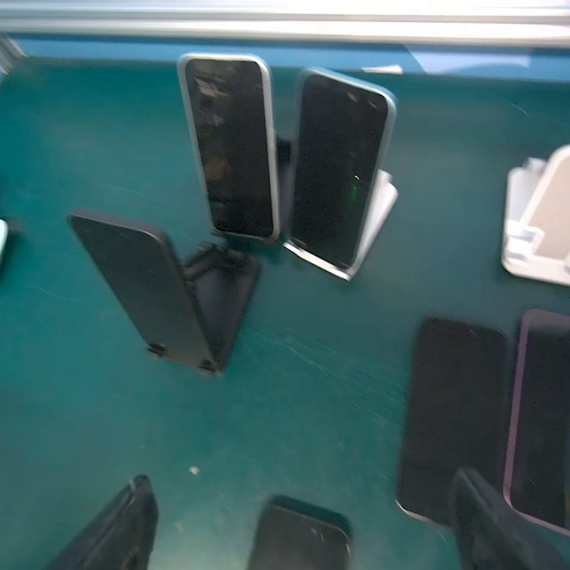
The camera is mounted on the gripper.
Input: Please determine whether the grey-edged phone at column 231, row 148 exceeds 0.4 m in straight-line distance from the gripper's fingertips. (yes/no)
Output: No
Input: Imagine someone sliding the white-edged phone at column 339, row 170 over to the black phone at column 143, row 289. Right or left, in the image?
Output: Left
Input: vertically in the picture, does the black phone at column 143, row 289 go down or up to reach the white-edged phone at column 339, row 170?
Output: Up
